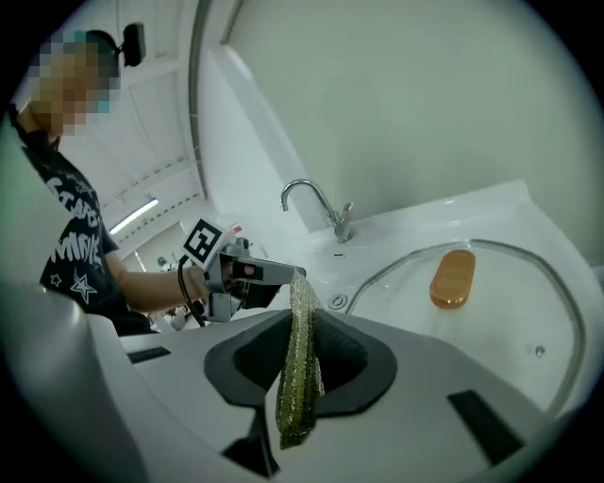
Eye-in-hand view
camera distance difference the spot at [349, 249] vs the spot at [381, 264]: 0.10 m
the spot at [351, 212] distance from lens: 0.39 m
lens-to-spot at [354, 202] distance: 0.62 m
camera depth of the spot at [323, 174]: 0.66 m
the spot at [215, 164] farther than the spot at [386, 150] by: 1.00 m
